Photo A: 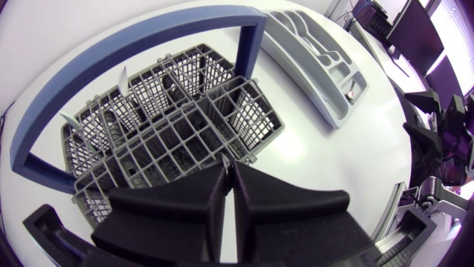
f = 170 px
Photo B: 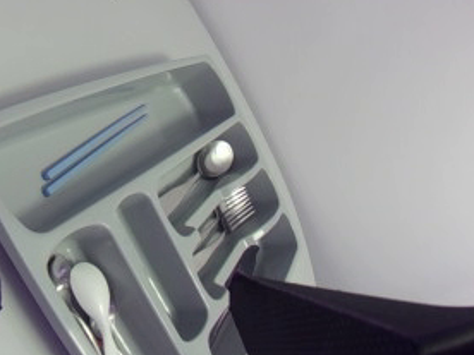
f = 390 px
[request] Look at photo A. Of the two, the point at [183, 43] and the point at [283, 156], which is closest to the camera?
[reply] point at [283, 156]
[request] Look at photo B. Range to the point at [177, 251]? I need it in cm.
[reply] 30.3
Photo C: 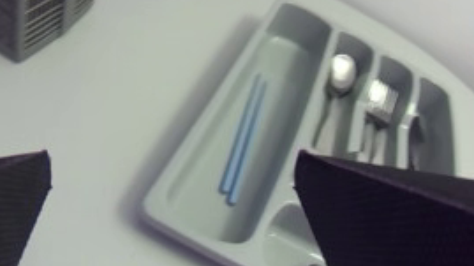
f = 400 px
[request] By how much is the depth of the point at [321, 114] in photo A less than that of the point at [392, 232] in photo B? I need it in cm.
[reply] 40.1
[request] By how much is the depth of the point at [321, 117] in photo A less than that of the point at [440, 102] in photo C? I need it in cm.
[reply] 17.5
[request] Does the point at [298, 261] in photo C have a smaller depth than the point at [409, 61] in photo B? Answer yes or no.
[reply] yes
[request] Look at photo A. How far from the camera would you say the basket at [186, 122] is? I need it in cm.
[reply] 15.6
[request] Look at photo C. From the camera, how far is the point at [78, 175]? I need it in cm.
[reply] 30.8
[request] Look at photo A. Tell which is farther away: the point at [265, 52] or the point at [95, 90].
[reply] point at [265, 52]
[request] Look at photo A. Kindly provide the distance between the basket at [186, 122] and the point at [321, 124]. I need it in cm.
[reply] 29.3
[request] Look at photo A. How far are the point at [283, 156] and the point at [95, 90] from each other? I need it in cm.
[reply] 40.7
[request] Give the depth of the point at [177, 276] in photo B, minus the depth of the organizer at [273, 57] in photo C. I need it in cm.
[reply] -20.0
